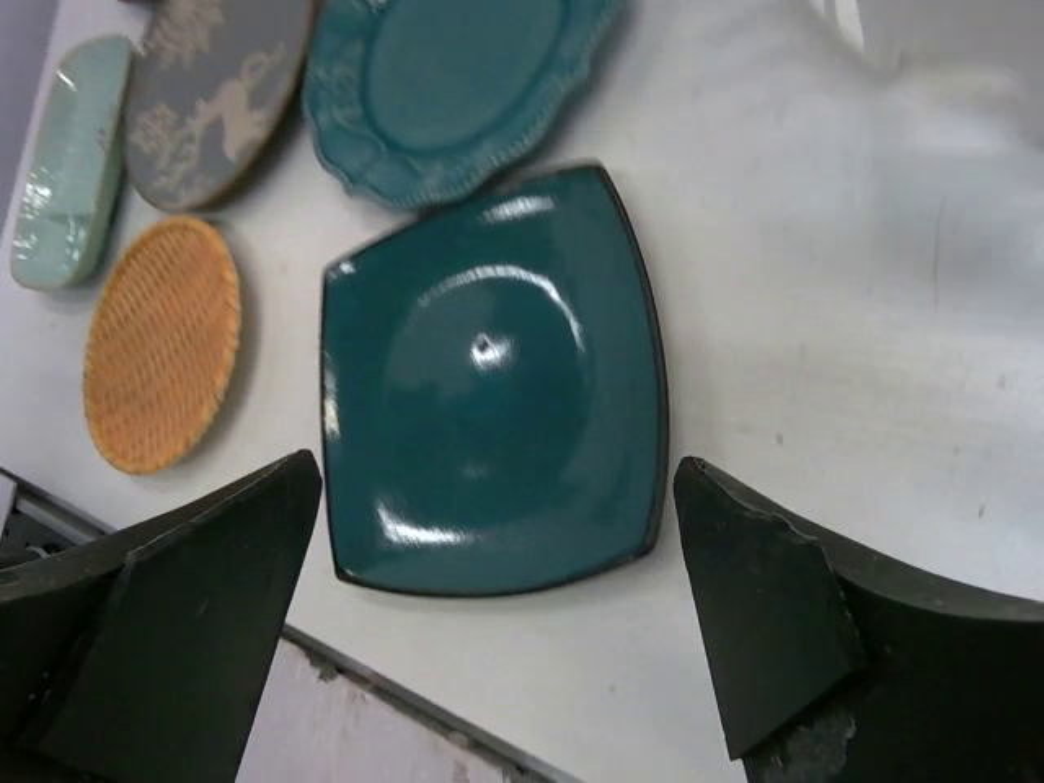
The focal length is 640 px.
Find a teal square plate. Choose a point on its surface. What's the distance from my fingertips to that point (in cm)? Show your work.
Where the fingertips would meet: pixel (495, 472), depth ≈ 14.9 cm
Teal square plate: pixel (490, 384), depth ≈ 29.1 cm
Ahead = object depth - fingertip depth = 29.1 - 14.9 = 14.2 cm
Right of the fingertips ≈ -0.8 cm
Down from the fingertips ≈ -2.4 cm
Distance = √(ahead² + right² + down²) = √(14.2² + (-0.8)² + (-2.4)²) = 14.4 cm
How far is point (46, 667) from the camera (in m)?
0.07
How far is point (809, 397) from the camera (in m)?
0.24
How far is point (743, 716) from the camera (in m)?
0.11
